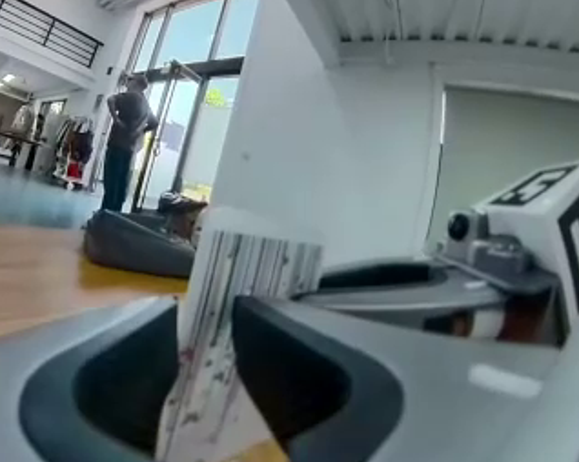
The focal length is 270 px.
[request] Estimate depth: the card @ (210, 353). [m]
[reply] 0.130m
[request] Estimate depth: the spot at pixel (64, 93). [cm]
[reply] 406.6cm
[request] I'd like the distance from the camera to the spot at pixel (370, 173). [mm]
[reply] 2681mm
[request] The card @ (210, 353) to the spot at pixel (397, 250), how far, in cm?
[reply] 269.3cm
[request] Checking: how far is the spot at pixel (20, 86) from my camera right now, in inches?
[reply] 128.7in
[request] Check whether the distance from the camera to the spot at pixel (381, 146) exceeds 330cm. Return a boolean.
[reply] false
